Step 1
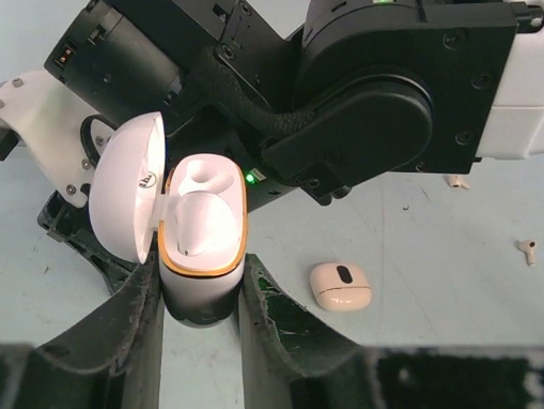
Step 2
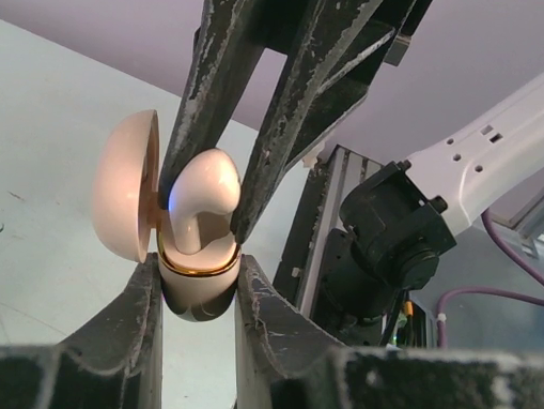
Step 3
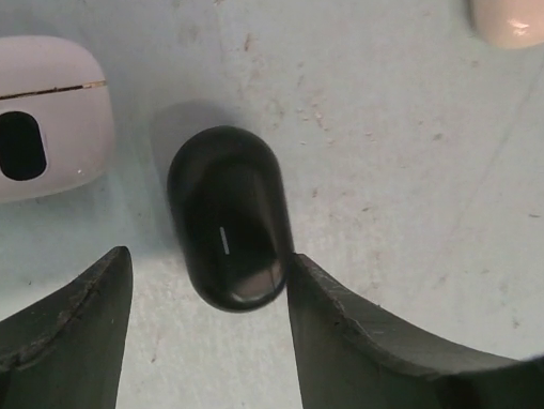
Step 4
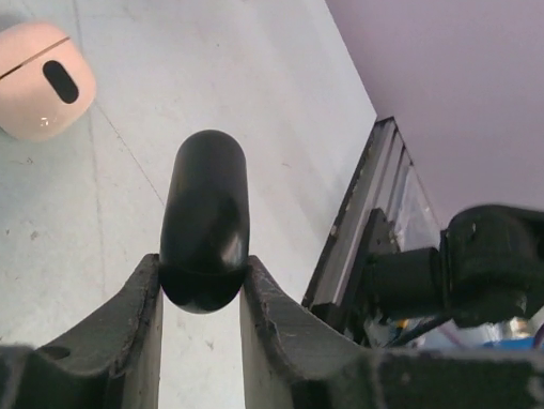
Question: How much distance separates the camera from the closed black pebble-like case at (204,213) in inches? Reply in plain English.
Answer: Somewhere near 4.9 inches.

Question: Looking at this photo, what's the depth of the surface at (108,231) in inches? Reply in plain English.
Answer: That's 8.4 inches.

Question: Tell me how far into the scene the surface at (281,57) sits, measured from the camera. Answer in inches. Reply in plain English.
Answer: Around 17.0 inches.

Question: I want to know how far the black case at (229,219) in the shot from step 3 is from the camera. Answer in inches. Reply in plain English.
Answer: The depth is 5.9 inches.

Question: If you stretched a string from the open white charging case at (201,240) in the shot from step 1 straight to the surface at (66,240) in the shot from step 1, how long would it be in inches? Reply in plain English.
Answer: I get 6.6 inches.

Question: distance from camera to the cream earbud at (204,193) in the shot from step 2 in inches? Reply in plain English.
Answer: The cream earbud at (204,193) in the shot from step 2 sits about 4.0 inches away.

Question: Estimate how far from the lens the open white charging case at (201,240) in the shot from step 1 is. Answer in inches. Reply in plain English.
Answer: Estimated at 4.3 inches.

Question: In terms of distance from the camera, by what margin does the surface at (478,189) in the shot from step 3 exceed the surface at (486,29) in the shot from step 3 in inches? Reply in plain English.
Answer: 1.3 inches behind.

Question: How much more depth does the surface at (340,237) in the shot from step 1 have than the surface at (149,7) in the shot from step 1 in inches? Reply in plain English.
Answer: Roughly 12.5 inches farther from the camera.

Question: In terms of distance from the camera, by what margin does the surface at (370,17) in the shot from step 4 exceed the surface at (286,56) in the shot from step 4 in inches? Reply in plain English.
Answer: About 7.0 inches further away.

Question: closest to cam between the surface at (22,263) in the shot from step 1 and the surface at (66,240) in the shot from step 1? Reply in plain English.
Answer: Looks like the surface at (66,240) in the shot from step 1.

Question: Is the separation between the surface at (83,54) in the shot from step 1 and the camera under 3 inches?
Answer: No

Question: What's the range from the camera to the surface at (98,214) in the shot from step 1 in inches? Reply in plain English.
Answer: Around 4.2 inches.

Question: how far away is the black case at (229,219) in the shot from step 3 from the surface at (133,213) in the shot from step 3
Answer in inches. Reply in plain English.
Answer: They're about 1.4 inches apart.

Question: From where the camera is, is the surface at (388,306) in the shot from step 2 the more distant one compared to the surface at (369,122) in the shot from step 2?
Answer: No

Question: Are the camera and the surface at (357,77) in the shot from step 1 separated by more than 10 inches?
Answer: No

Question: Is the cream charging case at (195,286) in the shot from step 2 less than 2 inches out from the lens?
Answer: No

